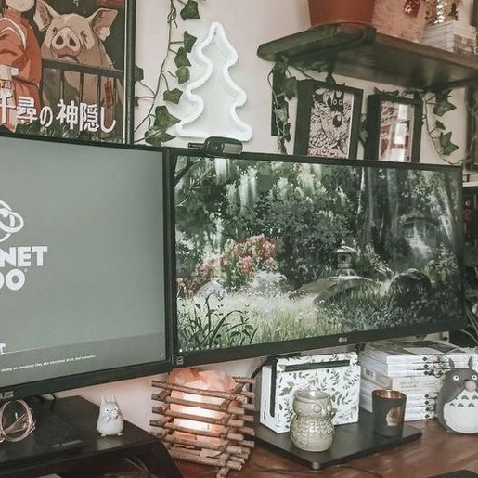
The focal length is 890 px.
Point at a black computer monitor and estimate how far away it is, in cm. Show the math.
Pixel: (309, 253)
Endpoints: (170, 262), (459, 245)
Apparent size = √((459 − 170)² + (262 − 245)²) = 289 px
Physical size ≈ 47.4 cm
Distance = focal length × physical size / apparent size = 890 × 47.4 / 289 = 146.0 cm
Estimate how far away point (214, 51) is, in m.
1.534
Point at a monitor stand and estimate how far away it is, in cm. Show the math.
Pixel: (341, 446)
Endpoints: (257, 443), (420, 437)
Apparent size = √((420 − 257)² + (443 − 437)²) = 163 px
Physical size ≈ 25.5 cm
Distance = focal length × physical size / apparent size = 890 × 25.5 / 163 = 139.2 cm
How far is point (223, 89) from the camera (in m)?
1.547
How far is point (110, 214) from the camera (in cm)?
121.9
